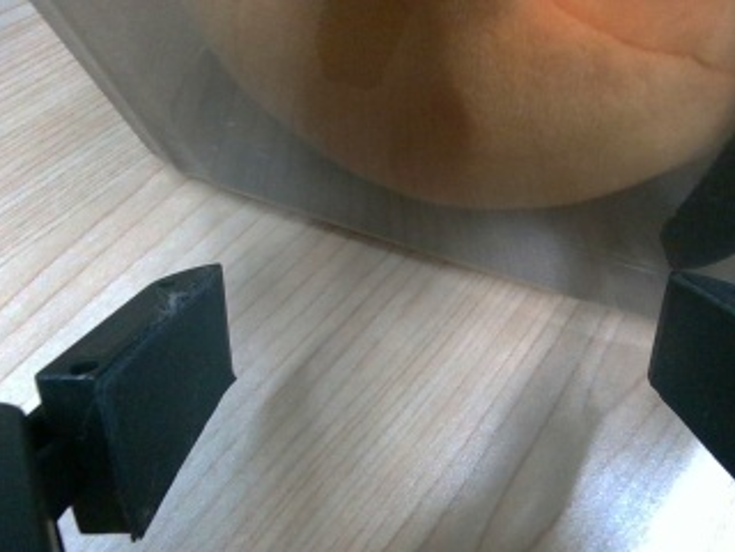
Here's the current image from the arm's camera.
distance the surface at x=658, y=109 to the plush near x=506, y=104: 1.0 in
sensor-to-plush near x=506, y=104 distance: 2.8 in
the surface at x=189, y=51 distance from viewpoint: 3.4 in
the surface at x=251, y=325 z-depth: 4.9 in
the surface at x=658, y=290 depth (from camera): 3.8 in
depth offset the surface at x=240, y=479 relative to the surface at x=658, y=109: 1.3 in
camera range to the surface at x=396, y=129: 3.3 in
the surface at x=65, y=313 camera distance: 4.9 in
